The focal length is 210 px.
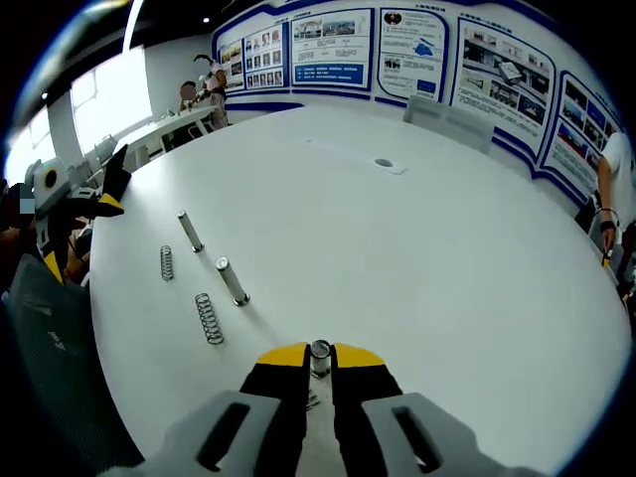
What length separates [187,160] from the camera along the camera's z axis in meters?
0.466

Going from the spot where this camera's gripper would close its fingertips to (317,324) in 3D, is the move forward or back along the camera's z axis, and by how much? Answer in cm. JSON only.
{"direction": "forward", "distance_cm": 5.2}

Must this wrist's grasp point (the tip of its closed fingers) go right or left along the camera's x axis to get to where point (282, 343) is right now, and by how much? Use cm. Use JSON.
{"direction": "left", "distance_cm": 3.8}

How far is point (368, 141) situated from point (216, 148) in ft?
1.438

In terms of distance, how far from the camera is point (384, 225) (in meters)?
0.272

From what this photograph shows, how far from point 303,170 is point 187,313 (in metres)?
0.314

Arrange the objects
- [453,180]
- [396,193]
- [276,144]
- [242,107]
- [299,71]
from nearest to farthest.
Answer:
[396,193] < [453,180] < [276,144] < [299,71] < [242,107]

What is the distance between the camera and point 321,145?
484 millimetres

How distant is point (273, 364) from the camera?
0.257 ft

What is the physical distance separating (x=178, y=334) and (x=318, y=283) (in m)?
0.155

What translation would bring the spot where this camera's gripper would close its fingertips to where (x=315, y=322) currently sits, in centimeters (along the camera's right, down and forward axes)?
(-1.0, 0.7, 5.3)

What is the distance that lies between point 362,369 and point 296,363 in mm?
29

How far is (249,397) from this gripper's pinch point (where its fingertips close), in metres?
0.079

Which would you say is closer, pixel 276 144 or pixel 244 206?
pixel 244 206

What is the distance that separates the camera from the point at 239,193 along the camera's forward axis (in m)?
0.325

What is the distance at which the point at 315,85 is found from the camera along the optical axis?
208.1 centimetres

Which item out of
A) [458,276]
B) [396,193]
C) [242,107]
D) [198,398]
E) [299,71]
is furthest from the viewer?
[242,107]

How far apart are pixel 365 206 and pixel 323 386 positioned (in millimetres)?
242

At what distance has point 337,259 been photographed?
0.753 ft

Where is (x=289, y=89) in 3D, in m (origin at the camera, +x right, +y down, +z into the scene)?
(-0.457, -2.192, 2.338)

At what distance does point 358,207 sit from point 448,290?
170 mm

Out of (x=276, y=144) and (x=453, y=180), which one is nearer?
(x=453, y=180)

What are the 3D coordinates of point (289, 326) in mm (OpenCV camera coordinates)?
(-29, 72, 175)

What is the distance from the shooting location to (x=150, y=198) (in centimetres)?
33.6

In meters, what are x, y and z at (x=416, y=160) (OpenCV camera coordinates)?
(0.235, -0.210, 0.451)

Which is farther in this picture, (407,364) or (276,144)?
(276,144)

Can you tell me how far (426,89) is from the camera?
1.367 meters
